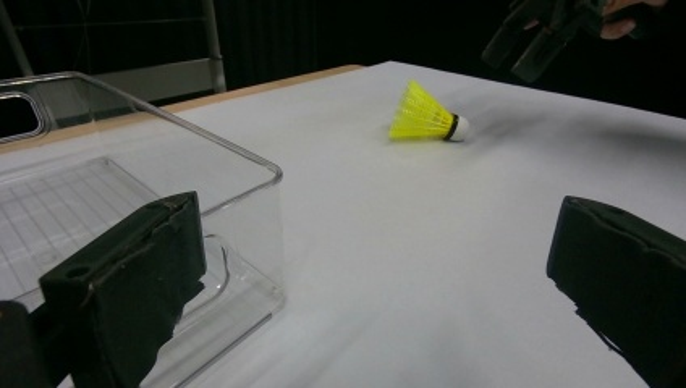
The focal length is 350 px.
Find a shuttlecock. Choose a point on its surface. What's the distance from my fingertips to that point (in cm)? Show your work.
Where the fingertips would meet: pixel (373, 217), depth ≈ 11.4 cm
Shuttlecock: pixel (423, 122), depth ≈ 36.4 cm
Forward = object depth − fingertip depth = 36.4 − 11.4 = 25.0 cm
Right of the fingertips ≈ 7.3 cm
Down from the fingertips ≈ -8.3 cm
Distance = √(forward² + right² + down²) = √(25.0² + 7.3² + (-8.3)²) = 27.3 cm
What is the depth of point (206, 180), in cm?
19.8
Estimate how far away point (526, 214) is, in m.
0.269
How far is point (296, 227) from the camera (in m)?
0.245
